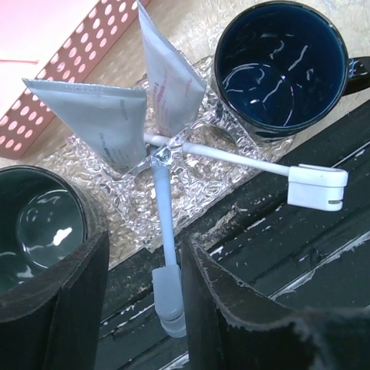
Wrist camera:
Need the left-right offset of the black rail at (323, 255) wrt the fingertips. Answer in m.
0.149 m to the right
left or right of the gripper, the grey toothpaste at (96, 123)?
left
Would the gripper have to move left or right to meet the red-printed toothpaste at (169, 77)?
right
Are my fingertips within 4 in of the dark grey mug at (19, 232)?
no
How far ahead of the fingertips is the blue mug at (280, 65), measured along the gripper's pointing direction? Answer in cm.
17.5 cm
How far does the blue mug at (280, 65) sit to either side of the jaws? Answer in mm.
106 mm to the right
